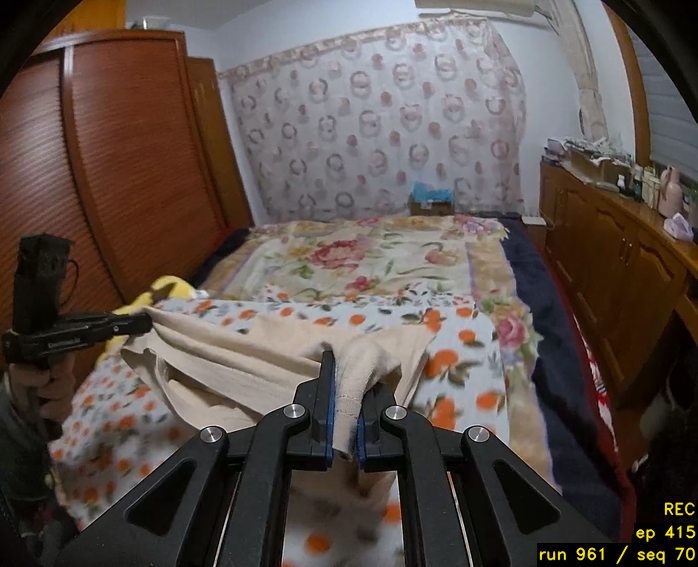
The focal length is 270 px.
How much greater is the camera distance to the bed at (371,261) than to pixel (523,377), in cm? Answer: 59.9 centimeters
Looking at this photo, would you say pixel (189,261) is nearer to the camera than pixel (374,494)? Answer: No
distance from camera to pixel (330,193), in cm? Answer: 211.8 centimeters
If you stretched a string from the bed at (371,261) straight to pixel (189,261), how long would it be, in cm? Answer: 87.1 centimeters
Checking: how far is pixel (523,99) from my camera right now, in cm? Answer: 122.0 centimeters
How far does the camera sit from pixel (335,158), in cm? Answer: 193.2 centimeters
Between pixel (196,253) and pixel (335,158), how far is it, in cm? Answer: 129.9 centimeters
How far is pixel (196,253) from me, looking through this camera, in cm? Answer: 121.3 centimeters
